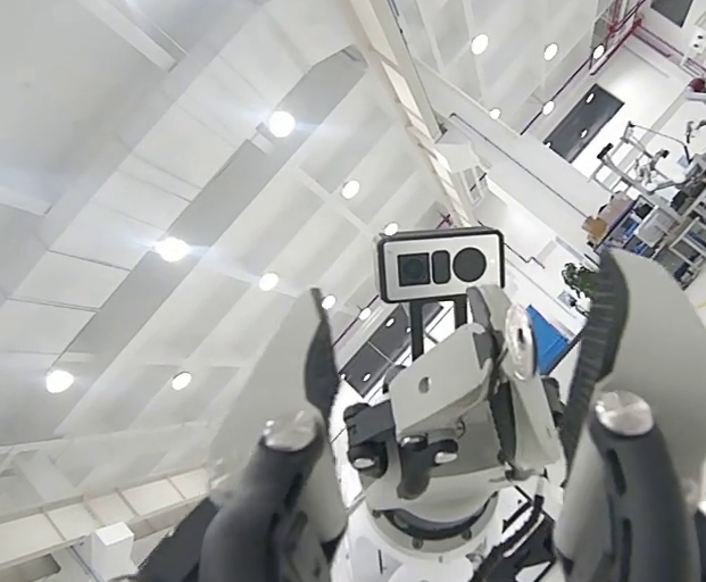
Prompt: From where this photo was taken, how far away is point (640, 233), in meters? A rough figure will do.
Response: 4.96 meters

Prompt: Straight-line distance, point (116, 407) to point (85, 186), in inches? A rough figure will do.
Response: 90 inches

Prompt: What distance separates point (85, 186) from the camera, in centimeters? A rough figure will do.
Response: 323 centimeters

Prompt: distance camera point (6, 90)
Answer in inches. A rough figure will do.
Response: 107 inches

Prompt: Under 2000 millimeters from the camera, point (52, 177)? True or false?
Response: false

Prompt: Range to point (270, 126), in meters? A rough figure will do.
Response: 3.88 meters

